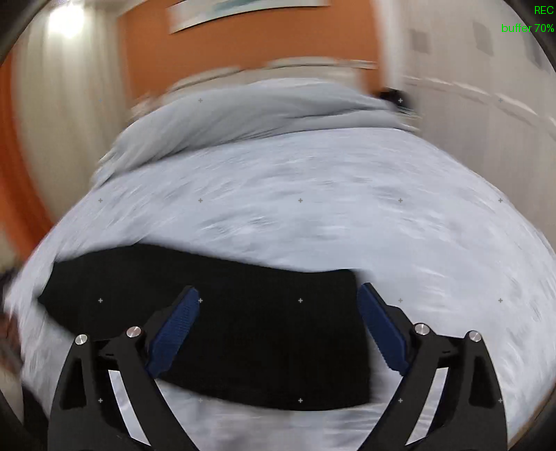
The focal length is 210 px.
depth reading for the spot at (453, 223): 31 centimetres
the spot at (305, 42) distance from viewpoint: 140 centimetres
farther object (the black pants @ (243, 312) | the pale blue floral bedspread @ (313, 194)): The pale blue floral bedspread
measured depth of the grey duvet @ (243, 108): 81 centimetres
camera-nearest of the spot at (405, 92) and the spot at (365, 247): The spot at (365, 247)
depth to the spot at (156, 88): 165 centimetres
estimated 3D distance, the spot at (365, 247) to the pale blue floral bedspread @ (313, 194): 18 centimetres
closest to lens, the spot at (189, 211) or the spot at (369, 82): The spot at (189, 211)
